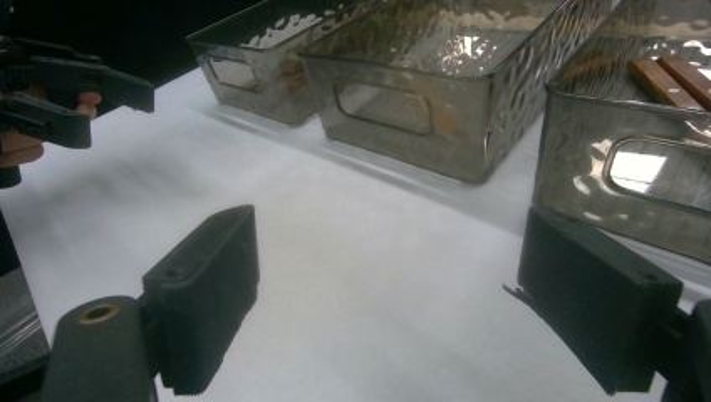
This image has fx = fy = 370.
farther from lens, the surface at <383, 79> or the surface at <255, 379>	The surface at <383, 79>
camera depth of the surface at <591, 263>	0.07 m
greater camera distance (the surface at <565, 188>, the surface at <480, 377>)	The surface at <565, 188>
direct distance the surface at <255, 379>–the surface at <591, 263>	0.16 m
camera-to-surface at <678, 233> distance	0.17 m
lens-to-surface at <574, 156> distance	0.18 m
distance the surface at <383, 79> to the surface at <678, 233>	0.17 m
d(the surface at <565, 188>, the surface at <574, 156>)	0.02 m
